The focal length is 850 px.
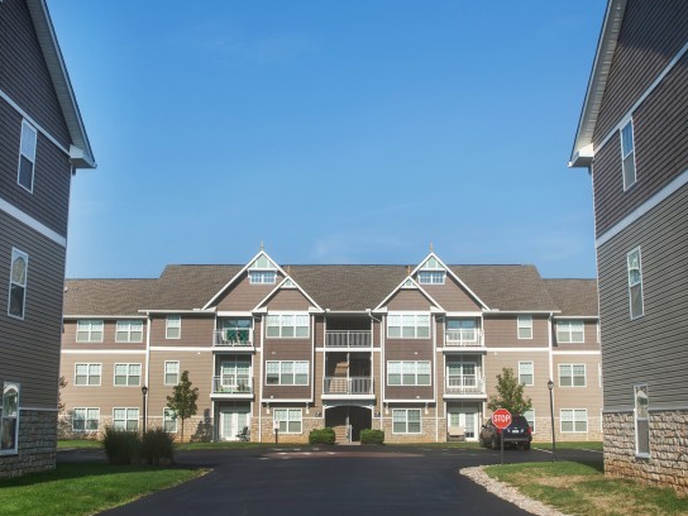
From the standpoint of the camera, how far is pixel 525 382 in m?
52.9

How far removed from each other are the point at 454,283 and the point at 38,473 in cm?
3503

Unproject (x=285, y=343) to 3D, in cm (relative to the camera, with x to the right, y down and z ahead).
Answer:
(-361, 524, 5239)

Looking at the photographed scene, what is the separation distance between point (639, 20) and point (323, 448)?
31117 millimetres

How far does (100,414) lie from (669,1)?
4520 centimetres

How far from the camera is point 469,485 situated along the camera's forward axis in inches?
874

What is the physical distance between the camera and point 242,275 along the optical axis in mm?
53909

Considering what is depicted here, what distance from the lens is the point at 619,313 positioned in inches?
850

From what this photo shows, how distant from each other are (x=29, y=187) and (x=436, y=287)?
34.5 meters

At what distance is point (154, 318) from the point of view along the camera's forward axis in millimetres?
54070

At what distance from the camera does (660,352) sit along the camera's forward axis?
61.0 ft

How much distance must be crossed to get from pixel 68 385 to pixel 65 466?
30.2m

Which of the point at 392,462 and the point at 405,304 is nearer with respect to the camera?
the point at 392,462

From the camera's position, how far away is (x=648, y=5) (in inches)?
773

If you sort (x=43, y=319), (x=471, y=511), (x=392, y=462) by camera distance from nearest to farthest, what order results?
(x=471, y=511)
(x=43, y=319)
(x=392, y=462)

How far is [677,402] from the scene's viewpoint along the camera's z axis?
57.0ft

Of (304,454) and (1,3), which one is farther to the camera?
(304,454)

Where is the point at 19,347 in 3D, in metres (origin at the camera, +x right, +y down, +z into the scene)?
(-8.34, 2.29, 21.91)

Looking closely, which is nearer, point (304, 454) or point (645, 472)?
point (645, 472)

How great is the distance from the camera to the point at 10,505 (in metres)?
15.0

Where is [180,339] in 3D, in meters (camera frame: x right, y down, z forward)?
(-10.31, 5.14, 53.71)

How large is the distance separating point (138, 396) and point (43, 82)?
3387 centimetres

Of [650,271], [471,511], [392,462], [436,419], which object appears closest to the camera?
[471,511]
